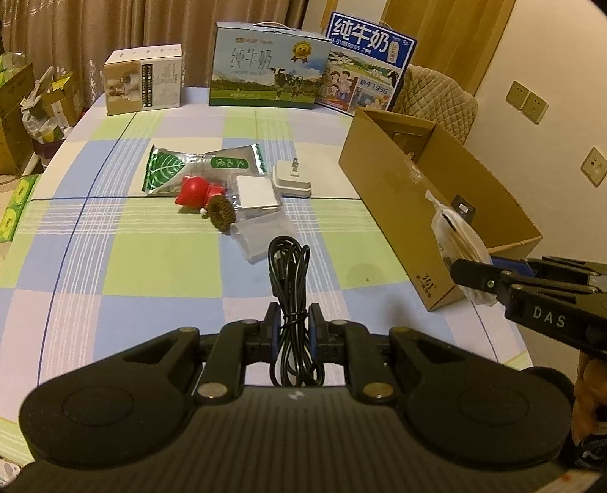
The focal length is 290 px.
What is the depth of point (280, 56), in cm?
54.9
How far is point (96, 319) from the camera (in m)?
0.247
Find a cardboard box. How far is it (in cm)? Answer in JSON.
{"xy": [390, 184], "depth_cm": 40.2}
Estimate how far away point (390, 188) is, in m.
0.403
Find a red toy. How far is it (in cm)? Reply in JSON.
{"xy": [197, 190], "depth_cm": 36.6}
